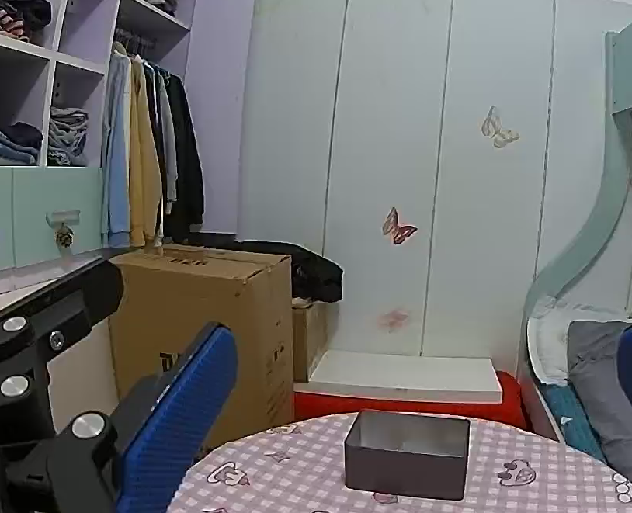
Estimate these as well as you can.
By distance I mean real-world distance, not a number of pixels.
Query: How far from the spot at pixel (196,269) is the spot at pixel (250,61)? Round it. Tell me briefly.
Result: It comes to 1.0 metres.
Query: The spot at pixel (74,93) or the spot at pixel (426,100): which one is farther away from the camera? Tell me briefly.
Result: The spot at pixel (426,100) sits farther back.
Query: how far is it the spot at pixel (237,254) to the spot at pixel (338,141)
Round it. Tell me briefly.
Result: 0.6 metres
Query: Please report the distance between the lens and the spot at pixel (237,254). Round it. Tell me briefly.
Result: About 1.4 metres.
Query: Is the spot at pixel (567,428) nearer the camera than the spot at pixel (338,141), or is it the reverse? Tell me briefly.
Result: The spot at pixel (567,428) is closer to the camera.
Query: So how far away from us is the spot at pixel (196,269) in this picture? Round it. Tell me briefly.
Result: About 1.2 metres.
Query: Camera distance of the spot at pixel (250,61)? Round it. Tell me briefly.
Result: It's about 1.8 metres away.
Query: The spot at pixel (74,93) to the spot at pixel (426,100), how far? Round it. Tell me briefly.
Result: Close to 1.2 metres.
